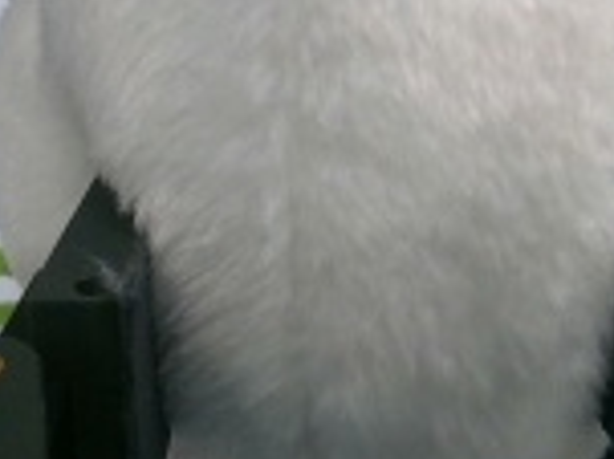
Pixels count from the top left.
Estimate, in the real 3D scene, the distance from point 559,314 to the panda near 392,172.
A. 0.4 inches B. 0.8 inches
B
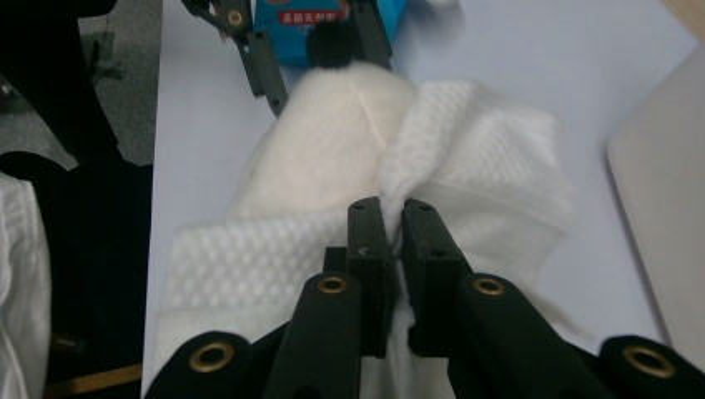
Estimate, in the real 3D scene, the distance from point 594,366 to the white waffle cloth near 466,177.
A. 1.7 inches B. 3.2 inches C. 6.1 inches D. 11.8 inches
B
